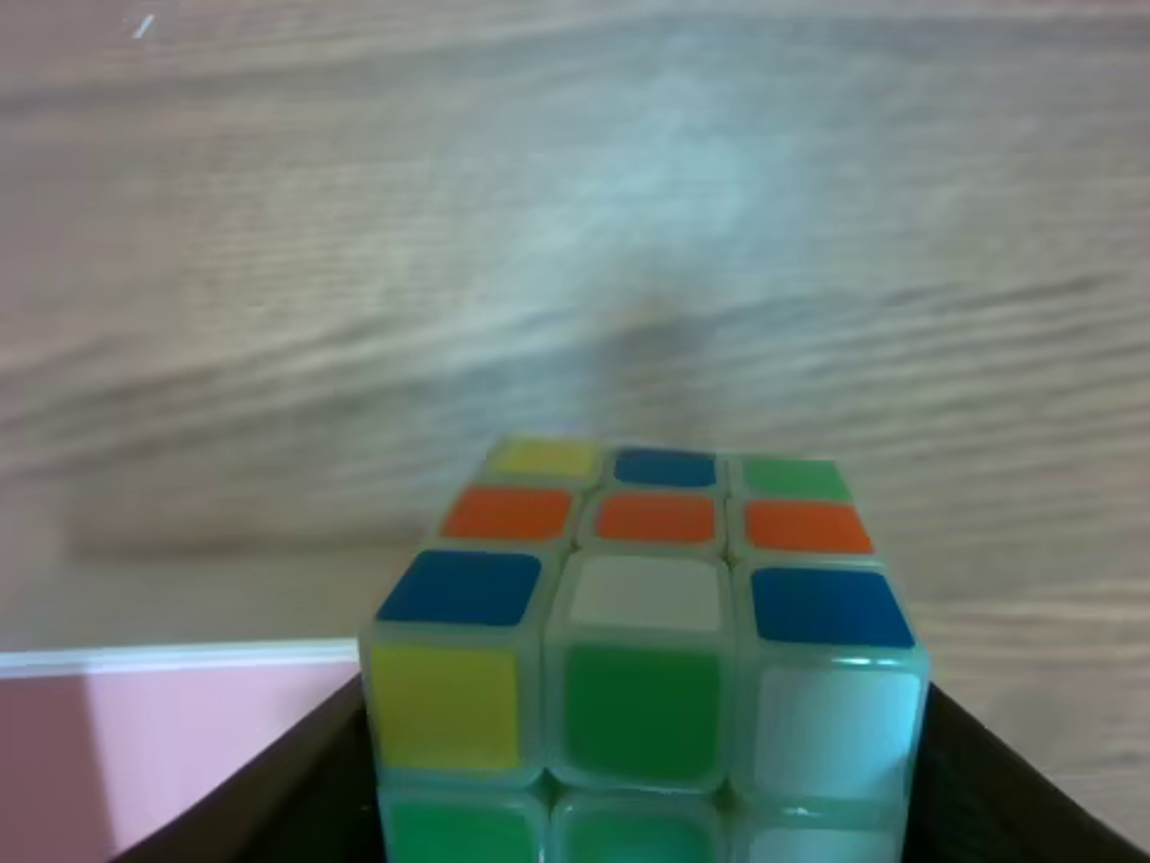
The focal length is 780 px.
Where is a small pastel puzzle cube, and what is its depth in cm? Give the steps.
Pixel: (451, 638)
Edge pixels: (453, 778), (463, 550)
Span in pixels = sqrt((463 - 453)^2 + (778 - 550)^2) = 228 px
Physical span ≈ 2.2 cm
Depth = focal length * physical span / span in pixels = 780 * 2.2 / 228 = 7.5 cm
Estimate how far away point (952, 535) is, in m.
0.299
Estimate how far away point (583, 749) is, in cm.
7.4
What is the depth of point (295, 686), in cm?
31.6
